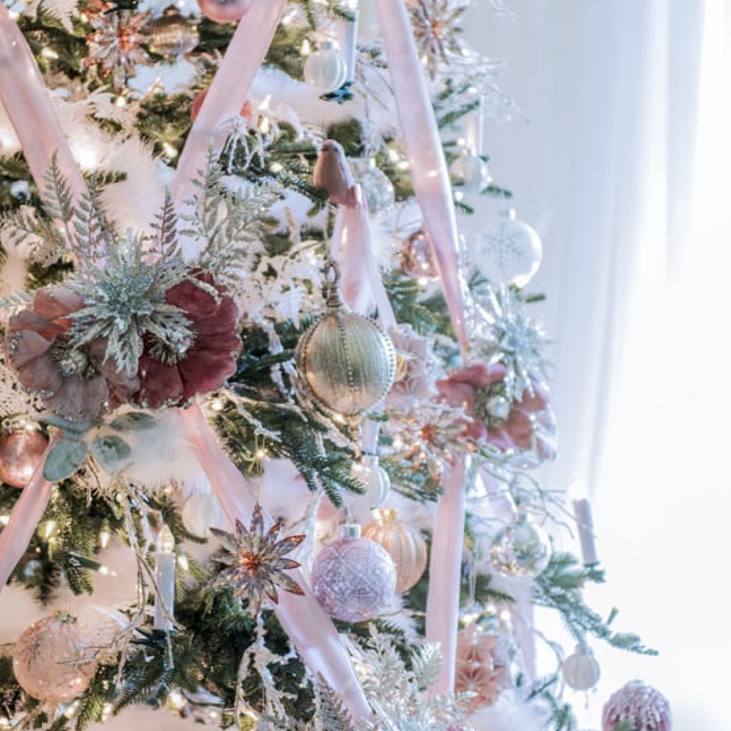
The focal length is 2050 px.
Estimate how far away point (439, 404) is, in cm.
205.6
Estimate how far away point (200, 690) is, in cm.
201.9
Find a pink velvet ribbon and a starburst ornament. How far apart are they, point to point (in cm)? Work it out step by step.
Pink velvet ribbon: pixel (416, 126), depth ≈ 206.5 cm
Starburst ornament: pixel (257, 562), depth ≈ 188.3 cm
Difference in the image plane ≈ 44.6 cm
Depth difference = 206.5 − 188.3 = 18.2 cm
Straight-line distance = √(difference in the image plane² + depth difference²) = √(44.6² + 18.2²) = 48.2 cm
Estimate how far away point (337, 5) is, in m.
2.144
